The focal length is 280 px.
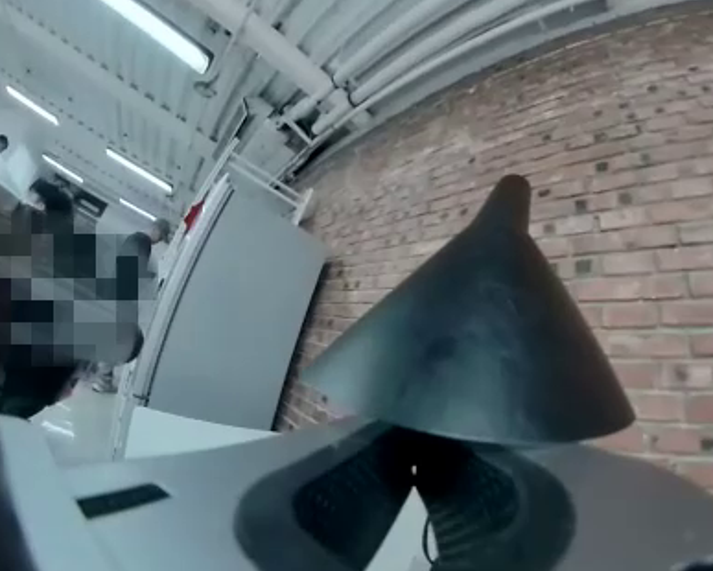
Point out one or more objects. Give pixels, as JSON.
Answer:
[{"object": "cone", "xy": [472, 336]}]

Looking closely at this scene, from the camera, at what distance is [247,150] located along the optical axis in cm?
257.2

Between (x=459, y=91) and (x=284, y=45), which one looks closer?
(x=459, y=91)

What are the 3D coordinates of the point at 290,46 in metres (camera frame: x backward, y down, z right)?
(-1.486, -1.533, -0.511)

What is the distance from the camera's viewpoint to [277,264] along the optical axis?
116.3cm

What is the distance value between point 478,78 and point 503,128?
0.451m

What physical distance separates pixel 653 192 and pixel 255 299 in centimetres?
129.4

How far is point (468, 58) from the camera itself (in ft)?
3.486

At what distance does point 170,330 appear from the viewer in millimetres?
904

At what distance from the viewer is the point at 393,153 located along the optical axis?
127.3 centimetres

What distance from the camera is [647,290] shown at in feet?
1.186

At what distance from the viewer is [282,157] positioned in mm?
2516

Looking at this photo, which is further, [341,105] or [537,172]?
[341,105]

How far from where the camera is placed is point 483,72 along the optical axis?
96.9 cm

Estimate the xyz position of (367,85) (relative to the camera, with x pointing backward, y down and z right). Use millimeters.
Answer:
(-1437, -1187, 20)

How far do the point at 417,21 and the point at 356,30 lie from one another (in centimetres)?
39.1

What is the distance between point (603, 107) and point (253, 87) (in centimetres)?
244.4

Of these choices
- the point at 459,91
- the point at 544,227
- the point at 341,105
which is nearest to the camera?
the point at 544,227
